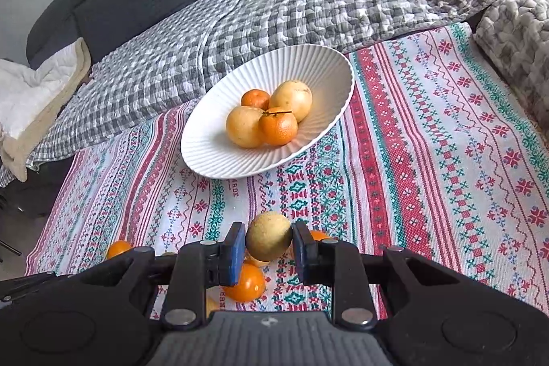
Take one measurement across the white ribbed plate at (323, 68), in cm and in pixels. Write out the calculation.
True size ≈ 20.4 cm
Edge pixels: (184, 161), (349, 62)
Size in the image = sqrt((349 - 184)^2 + (161 - 62)^2) = 192 px
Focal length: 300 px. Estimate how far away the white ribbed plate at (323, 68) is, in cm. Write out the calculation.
Distance = focal length * true size / size in the image = 300 * 20.4 / 192 = 31.9 cm
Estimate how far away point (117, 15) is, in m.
0.908
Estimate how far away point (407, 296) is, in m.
0.062
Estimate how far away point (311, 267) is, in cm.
9.5
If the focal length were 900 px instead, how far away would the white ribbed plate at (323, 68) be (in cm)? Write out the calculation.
Distance = focal length * true size / size in the image = 900 * 20.4 / 192 = 95.6 cm
